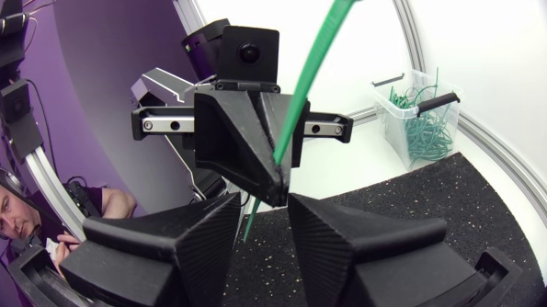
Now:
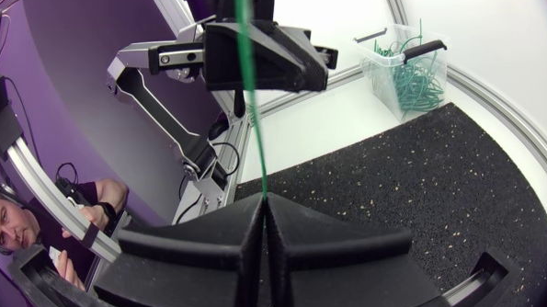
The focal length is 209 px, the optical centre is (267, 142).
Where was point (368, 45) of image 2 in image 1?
[384, 91]
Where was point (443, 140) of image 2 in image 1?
[447, 191]
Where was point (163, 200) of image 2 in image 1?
hidden
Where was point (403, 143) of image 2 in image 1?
[407, 192]
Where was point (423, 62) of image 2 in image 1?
[436, 111]
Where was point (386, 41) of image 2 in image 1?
[402, 87]
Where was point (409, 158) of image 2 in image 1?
[412, 207]
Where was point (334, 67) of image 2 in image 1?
[350, 131]
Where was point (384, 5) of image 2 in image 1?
[404, 47]
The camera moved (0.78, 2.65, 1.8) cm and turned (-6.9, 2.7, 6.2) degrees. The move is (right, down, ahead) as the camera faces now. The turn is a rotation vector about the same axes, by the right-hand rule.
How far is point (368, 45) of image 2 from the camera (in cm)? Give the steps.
Same point in image 1: (384, 91)
Lens distortion: too large to triangulate
Depth ≈ 53.1 cm
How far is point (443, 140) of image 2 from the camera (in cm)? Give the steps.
Same point in image 1: (447, 191)
Lens distortion: too large to triangulate
Depth ≈ 30.4 cm
